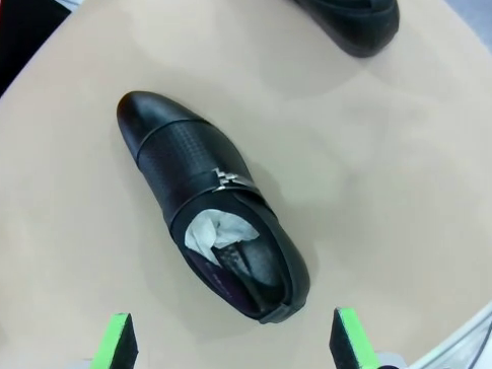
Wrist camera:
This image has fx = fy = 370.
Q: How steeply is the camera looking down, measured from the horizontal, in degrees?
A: About 79°.
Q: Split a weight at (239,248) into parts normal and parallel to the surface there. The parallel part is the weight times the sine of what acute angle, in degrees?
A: About 23°.
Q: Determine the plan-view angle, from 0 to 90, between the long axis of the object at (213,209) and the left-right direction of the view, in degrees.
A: About 52°.
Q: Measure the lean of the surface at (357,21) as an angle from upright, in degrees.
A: About 15°.
